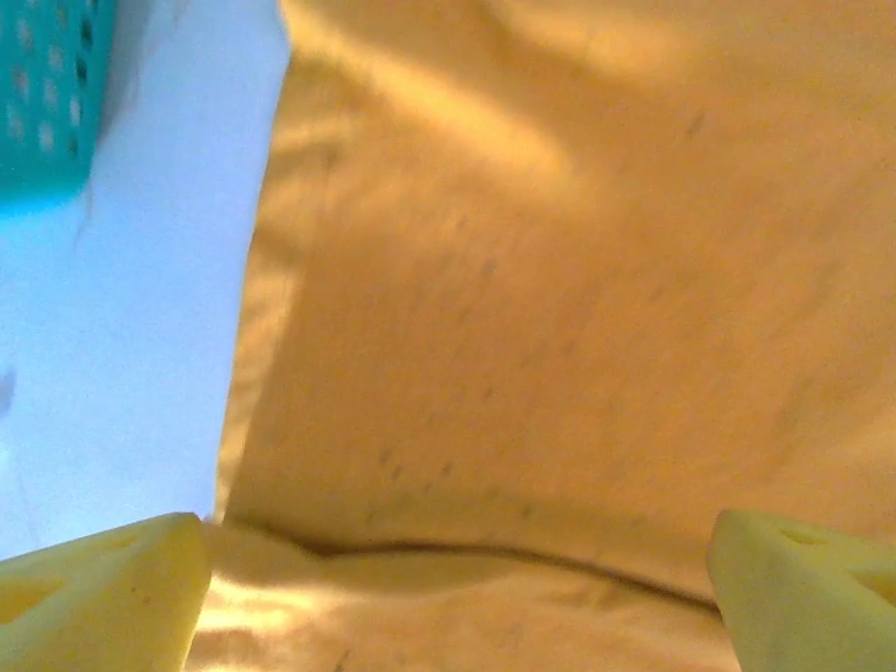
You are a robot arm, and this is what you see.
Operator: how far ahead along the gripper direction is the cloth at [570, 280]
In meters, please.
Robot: 0.099 meters
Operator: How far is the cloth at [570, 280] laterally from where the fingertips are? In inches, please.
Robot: 1.5 inches to the right
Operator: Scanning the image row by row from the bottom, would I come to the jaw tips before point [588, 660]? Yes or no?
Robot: No
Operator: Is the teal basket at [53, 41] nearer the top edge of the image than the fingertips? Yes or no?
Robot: Yes
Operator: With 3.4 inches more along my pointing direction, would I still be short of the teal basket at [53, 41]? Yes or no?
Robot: Yes
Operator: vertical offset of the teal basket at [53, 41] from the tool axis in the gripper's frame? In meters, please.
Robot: 0.080 meters up
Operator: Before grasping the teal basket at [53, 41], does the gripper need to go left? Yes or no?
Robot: Yes
